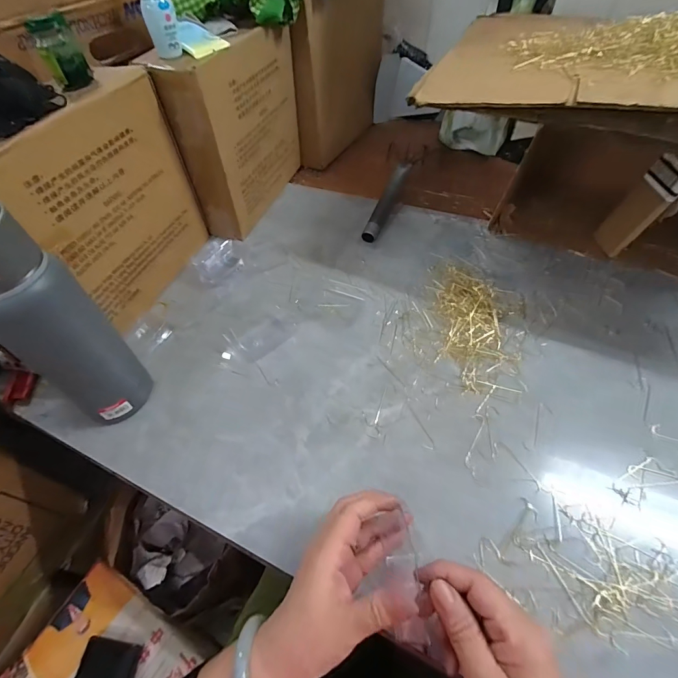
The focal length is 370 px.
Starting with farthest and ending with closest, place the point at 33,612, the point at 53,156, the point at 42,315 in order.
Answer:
the point at 33,612
the point at 53,156
the point at 42,315

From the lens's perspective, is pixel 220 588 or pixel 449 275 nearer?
pixel 449 275

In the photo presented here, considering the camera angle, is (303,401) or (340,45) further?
(340,45)

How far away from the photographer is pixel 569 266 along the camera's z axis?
1.950 ft

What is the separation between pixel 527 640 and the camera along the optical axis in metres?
0.25

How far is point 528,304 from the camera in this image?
0.54 metres

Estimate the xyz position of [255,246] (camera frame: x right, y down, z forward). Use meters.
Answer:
(-0.151, -0.166, 0.632)

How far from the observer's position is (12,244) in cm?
26.6

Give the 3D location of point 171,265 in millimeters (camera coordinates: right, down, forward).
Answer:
(-276, -122, 575)

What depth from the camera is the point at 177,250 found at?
58.0cm

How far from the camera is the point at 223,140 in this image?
52.0cm

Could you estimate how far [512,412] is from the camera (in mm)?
448

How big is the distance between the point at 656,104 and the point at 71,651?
0.98 m

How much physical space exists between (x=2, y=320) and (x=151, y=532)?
0.51m

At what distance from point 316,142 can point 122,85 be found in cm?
41.2

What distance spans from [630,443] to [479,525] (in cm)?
19.7

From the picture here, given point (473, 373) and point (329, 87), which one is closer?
point (473, 373)

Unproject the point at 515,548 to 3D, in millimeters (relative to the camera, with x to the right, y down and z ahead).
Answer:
(161, 192, 371)

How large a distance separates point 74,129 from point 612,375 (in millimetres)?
694

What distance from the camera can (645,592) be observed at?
0.35 meters

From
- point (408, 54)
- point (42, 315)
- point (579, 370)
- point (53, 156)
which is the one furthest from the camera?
point (408, 54)

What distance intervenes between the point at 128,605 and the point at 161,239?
0.55 meters

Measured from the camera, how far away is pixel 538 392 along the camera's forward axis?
0.47 metres
